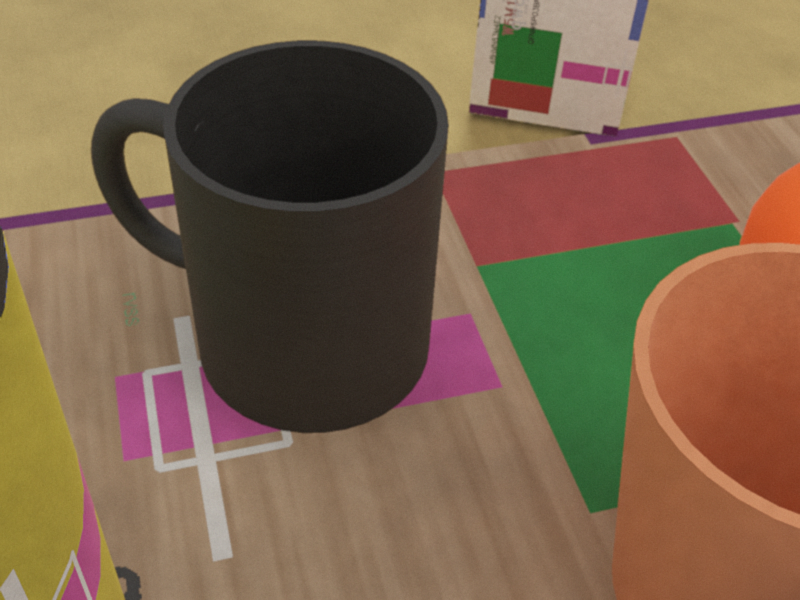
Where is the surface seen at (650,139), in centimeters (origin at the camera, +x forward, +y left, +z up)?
(41.7, -10.3, 6.6)

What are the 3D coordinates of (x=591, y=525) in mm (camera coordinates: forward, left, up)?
(290, -55, -64)

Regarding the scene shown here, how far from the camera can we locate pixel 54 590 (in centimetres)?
15.7

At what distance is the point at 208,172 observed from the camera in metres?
0.30

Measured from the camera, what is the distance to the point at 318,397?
11.66 inches

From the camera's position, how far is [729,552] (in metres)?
0.21

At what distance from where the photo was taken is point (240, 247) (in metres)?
0.26

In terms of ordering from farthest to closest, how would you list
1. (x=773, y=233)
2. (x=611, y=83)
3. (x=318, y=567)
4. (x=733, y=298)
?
(x=611, y=83)
(x=773, y=233)
(x=318, y=567)
(x=733, y=298)

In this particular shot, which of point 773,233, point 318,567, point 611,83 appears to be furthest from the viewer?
point 611,83

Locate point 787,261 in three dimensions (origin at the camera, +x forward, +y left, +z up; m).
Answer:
(0.241, -0.092, 0.009)

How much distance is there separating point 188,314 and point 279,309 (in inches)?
3.18

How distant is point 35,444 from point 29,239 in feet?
0.78

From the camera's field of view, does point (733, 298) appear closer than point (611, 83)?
Yes

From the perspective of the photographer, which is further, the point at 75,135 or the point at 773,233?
the point at 75,135

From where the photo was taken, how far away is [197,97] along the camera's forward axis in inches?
11.12

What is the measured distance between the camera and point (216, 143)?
300mm

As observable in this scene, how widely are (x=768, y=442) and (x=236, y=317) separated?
148 mm

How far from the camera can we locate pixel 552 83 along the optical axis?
15.95 inches

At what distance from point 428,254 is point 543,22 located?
0.15 m

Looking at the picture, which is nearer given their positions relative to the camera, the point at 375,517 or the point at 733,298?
the point at 733,298

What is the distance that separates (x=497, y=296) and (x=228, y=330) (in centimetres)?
10.6

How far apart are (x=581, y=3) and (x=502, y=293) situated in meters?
0.12

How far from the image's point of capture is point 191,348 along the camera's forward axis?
13.00 inches
